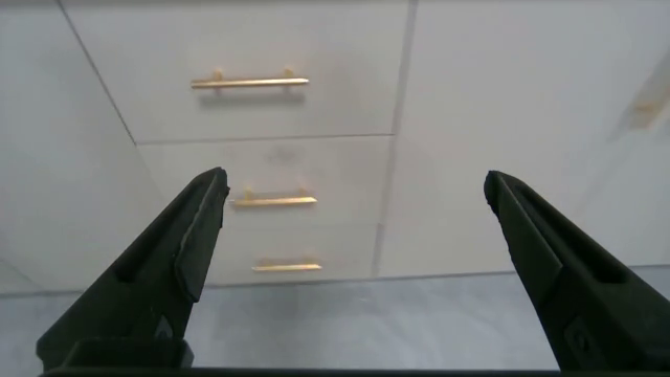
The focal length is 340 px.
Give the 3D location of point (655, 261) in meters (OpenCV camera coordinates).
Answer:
(0.983, 0.228, 1.022)

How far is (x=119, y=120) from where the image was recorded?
1.661 ft

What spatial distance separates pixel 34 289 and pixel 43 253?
0.614ft

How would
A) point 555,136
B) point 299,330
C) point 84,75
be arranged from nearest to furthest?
point 84,75, point 555,136, point 299,330

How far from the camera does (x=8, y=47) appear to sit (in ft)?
1.381

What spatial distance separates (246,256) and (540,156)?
26.02 inches

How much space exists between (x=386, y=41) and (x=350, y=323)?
70.0 centimetres

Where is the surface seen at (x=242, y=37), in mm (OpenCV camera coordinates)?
(-120, -196, 439)

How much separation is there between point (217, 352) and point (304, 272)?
0.290 metres

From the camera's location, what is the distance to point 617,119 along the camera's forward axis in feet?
1.977

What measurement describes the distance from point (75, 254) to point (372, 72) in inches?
29.25

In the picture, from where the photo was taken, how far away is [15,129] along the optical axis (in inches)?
19.87

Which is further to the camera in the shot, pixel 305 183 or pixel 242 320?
pixel 242 320

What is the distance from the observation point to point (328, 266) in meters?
0.852

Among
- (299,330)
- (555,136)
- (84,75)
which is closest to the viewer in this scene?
(84,75)

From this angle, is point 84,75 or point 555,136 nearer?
point 84,75

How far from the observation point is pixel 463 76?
51.4 cm

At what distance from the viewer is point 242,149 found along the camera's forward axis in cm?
56.7

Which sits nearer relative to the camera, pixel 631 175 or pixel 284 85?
pixel 284 85

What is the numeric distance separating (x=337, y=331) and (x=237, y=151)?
556 millimetres

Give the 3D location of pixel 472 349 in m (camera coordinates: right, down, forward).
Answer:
(0.347, 0.408, 0.842)

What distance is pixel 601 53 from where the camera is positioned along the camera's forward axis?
50.3cm

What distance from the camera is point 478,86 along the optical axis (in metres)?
0.529
